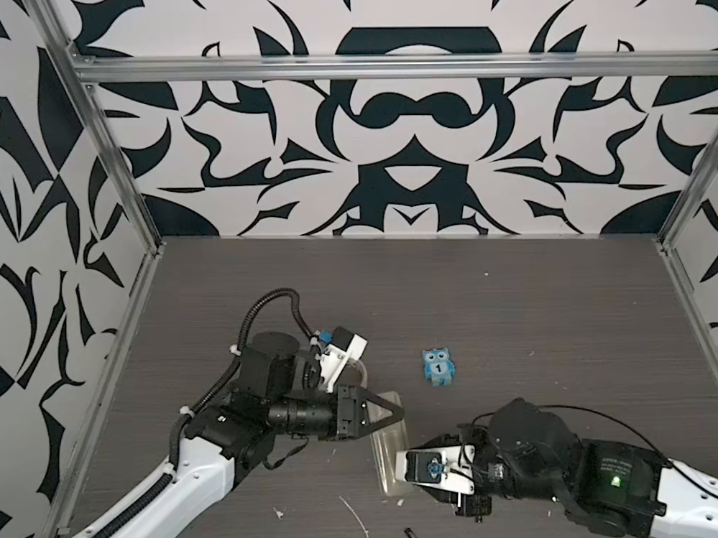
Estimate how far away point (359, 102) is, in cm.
102.5
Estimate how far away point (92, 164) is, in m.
1.045
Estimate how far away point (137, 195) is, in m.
1.166
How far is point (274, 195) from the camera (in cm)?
117.8
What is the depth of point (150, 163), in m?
1.124
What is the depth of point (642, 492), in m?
0.505
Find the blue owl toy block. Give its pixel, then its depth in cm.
(438, 364), 100.4 cm
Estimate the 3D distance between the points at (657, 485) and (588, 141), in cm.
77.3
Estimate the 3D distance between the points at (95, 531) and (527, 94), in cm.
93.2
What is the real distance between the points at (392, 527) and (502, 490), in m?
0.314
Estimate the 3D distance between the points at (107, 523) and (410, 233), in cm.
92.1
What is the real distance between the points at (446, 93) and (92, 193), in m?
0.692
